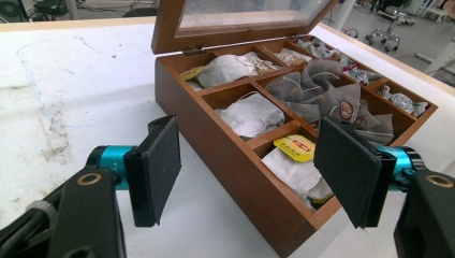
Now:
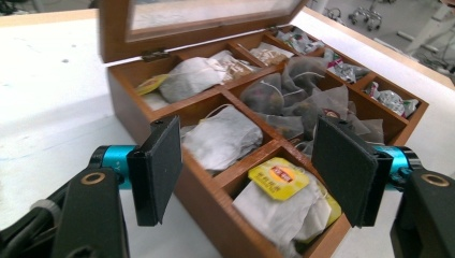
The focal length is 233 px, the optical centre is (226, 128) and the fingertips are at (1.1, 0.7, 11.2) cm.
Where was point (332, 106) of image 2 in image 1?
[346, 100]
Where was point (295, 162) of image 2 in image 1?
[312, 139]
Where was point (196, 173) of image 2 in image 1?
[232, 137]
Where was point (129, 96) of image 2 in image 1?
[174, 79]
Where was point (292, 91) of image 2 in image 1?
[310, 88]
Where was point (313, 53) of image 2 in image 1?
[330, 58]
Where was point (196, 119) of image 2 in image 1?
[229, 102]
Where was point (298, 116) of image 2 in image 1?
[316, 105]
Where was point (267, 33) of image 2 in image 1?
[289, 40]
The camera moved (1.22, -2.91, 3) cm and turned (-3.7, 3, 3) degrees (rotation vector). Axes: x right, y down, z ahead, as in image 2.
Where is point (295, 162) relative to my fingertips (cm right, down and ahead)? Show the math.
Same point in image 1: (312, 139)
Lens distortion: small
Corrected for the turn = (312, 139) rotated by (3.7, -3, -3) degrees = (298, 120)
Disparity in y = 120 − 162 = -42 px
Pixels from centre = 120 − 128 = -8 px
Depth = (focal length × move down − pixels from centre × move ahead) ÷ disparity = (233 × (-2.91) − (-8) × 3) ÷ (-42) = (-678.03 − (-24)) ÷ (-42) = -654.03 ÷ (-42) = 15.6 cm
Right of the camera = (x − centre x) × depth ÷ focal length = (295 − 226) × 15.6 ÷ 233 = 4.6 cm
Down from the camera = (y − centre y) × depth ÷ focal length = (162 − 128) × 15.6 ÷ 233 = 2.3 cm
From the fingertips = (right, down, depth) − fingertips = (4.6, 2.3, 15.6) − (1.1, 0.7, 11.2) = (3.5, 1.6, 4.4) cm
If I closed now, would that point be between the fingertips? no
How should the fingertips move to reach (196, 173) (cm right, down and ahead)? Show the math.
Same point in image 1: (232, 137)
Lens distortion: small
Corrected for the turn = (232, 137) rotated by (3.7, -3, -3) degrees = (220, 122)
Disparity in y = 122 − 173 = -51 px
Pixels from centre = 122 − 128 = -6 px
Depth = (focal length × move down − pixels from centre × move ahead) ÷ disparity = (233 × (-2.91) − (-6) × 3) ÷ (-51) = (-678.03 − (-18)) ÷ (-51) = -660.03 ÷ (-51) = 12.9 cm
Right of the camera = (x − centre x) × depth ÷ focal length = (196 − 226) × 12.9 ÷ 233 = -1.7 cm
Down from the camera = (y − centre y) × depth ÷ focal length = (173 − 128) × 12.9 ÷ 233 = 2.5 cm
From the fingertips = (right, down, depth) − fingertips = (-1.7, 2.5, 12.9) − (1.1, 0.7, 11.2) = (-2.8, 1.8, 1.7) cm
If I closed now, would that point be between the fingertips? no
